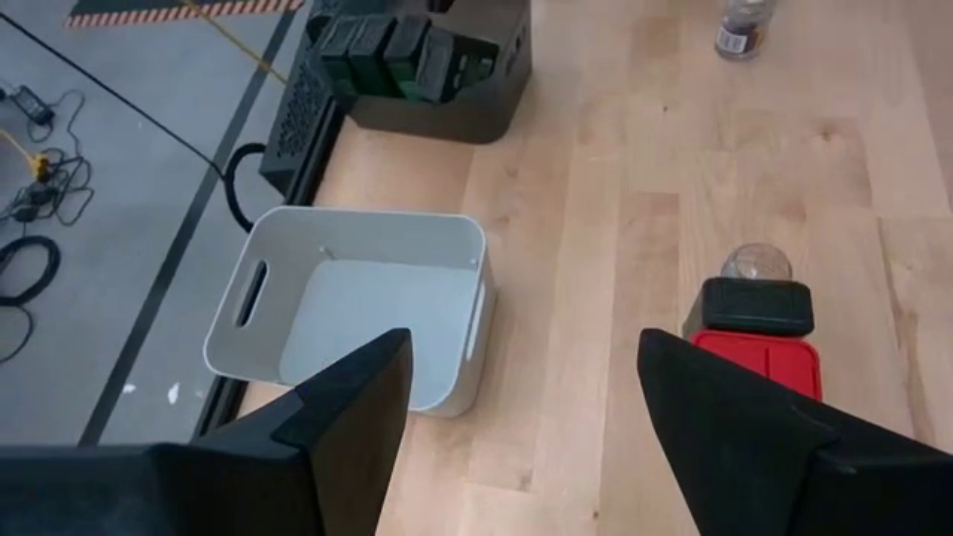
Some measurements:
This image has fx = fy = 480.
the white bin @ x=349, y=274 left-right relation to gripper: left
the red block left-right relation to gripper: right
the red block above/below tool axis (wrist cam): down 3 inches
the white bin distance from viewpoint: 17 inches
